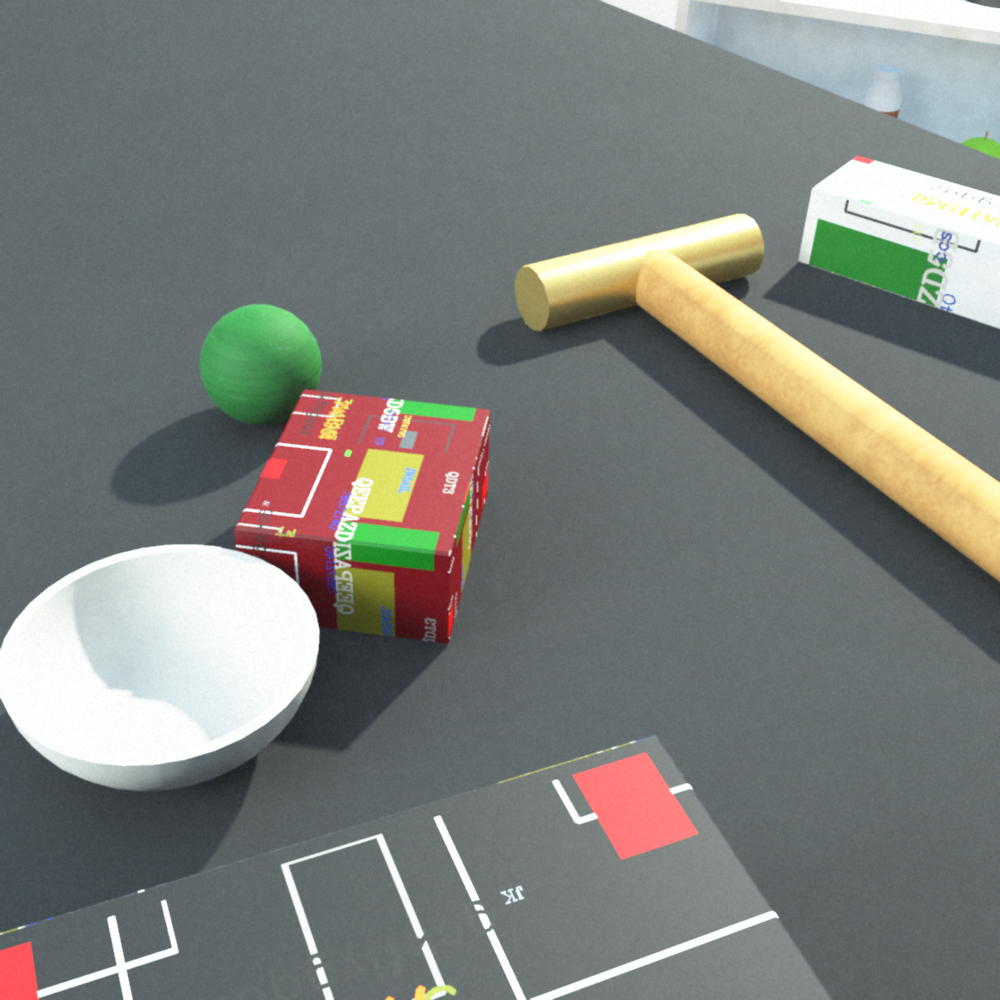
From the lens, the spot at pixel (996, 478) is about 0.458 m away.
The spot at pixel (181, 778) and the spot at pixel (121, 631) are 0.068 m apart.
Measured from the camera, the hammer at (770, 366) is 0.474 m away.
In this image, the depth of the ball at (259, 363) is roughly 0.440 m.
